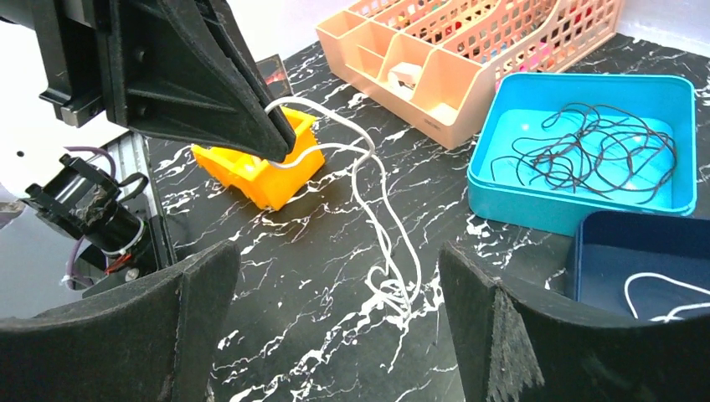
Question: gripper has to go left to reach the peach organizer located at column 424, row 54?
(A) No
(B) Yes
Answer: A

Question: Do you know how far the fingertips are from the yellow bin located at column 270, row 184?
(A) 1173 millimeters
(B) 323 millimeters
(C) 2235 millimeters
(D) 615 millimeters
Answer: B

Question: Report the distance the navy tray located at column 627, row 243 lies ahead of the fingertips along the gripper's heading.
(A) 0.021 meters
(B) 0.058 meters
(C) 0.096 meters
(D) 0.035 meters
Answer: C

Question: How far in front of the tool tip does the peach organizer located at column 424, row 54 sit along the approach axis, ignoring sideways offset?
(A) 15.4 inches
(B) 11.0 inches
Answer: A

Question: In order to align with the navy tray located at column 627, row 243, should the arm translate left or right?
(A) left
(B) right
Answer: B

